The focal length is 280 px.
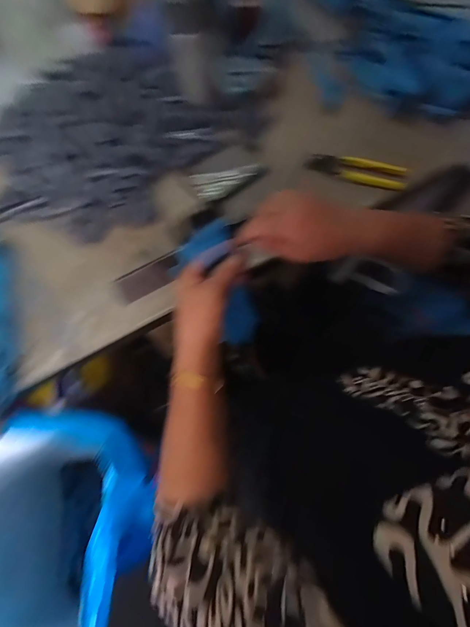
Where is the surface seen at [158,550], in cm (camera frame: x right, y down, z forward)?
(-6.6, 20.5, 23.9)

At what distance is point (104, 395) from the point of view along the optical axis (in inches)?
39.37

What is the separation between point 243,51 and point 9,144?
0.504 m

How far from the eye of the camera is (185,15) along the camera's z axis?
0.498 m

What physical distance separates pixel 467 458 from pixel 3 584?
2.963 feet

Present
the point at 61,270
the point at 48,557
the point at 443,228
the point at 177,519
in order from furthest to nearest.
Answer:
the point at 48,557
the point at 61,270
the point at 443,228
the point at 177,519

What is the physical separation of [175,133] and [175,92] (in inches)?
4.41

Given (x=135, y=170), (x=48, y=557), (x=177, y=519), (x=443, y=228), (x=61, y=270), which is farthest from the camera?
(x=48, y=557)

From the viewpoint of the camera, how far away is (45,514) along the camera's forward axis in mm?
738

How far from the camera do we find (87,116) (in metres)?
0.486

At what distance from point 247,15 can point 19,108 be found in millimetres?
494

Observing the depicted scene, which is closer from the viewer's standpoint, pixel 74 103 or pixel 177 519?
pixel 177 519

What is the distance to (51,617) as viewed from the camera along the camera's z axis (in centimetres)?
57.7

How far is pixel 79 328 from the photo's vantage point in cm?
39.3

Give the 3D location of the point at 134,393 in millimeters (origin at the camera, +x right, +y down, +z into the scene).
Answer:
(-383, 304, 1047)

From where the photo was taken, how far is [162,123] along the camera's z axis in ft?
1.654

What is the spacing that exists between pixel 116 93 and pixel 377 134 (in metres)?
0.496

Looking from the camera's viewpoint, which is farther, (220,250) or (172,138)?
(172,138)

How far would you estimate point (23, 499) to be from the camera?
2.395 feet

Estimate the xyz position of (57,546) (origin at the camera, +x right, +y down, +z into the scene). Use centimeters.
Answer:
(-44.9, 59.1, 70.0)

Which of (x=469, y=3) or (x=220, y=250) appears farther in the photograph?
(x=469, y=3)

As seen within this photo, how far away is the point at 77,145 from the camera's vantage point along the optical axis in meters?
0.468

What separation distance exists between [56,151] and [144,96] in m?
0.185
